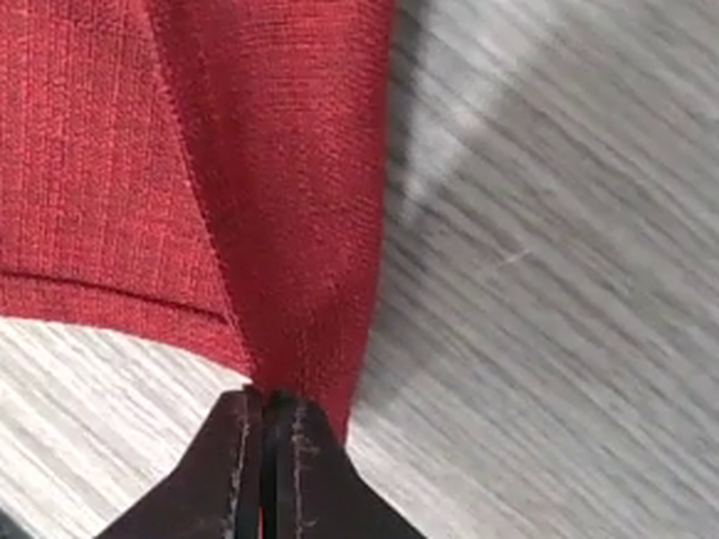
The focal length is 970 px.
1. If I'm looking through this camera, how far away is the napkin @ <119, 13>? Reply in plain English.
The napkin @ <119, 13> has a depth from the camera of 14.7 centimeters.
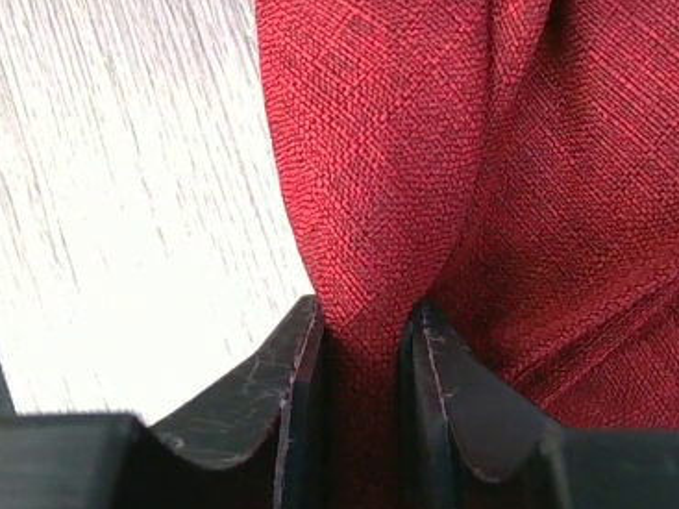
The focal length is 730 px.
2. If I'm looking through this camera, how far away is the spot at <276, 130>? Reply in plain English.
The spot at <276, 130> has a depth from the camera of 12.4 centimeters.
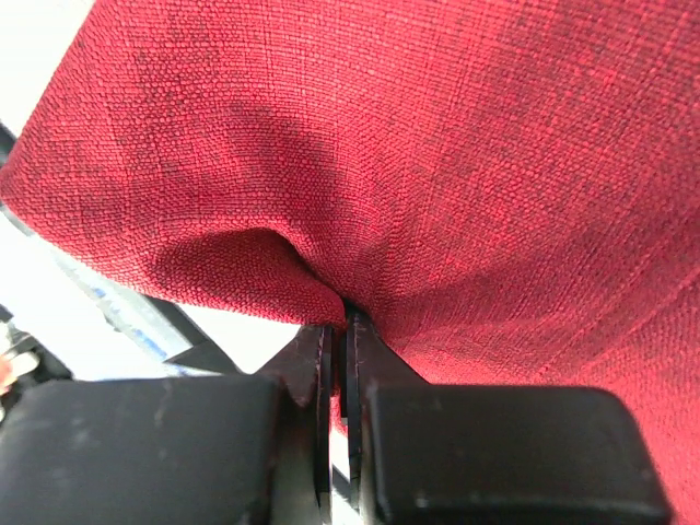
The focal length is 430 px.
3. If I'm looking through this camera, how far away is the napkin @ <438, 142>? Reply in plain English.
The napkin @ <438, 142> has a depth from the camera of 9.5 centimeters.
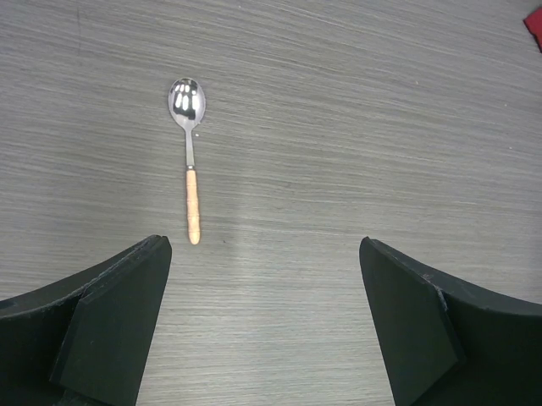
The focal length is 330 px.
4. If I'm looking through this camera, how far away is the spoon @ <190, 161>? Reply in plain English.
The spoon @ <190, 161> has a depth from the camera of 34.5 centimeters.
